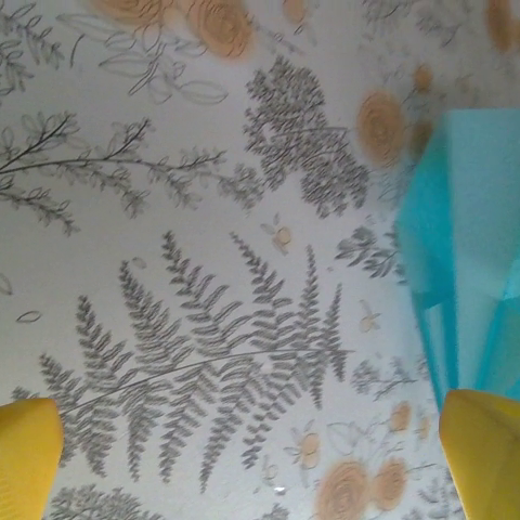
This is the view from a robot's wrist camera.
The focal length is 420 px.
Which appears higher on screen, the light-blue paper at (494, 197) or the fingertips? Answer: The light-blue paper at (494, 197) is higher in the picture.
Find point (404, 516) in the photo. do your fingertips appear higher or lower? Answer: In the photo, the fingertips appear higher than point (404, 516).
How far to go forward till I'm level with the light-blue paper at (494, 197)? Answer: Close to 13.7 cm.
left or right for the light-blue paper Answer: right
